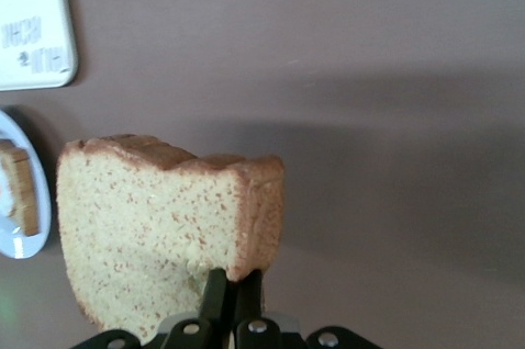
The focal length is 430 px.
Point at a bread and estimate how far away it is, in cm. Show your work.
Position in the image: (6, 168)
Endpoints: (2, 140), (13, 221)
Size in pixels = √((13 − 2)² + (221 − 140)²) = 82 px
Real size ≈ 10.8 cm
Depth = focal length × real size ÷ size in pixels = 430 × 10.8 ÷ 82 = 56.6 cm
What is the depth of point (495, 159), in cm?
29.7
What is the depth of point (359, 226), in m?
0.360
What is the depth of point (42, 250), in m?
0.621
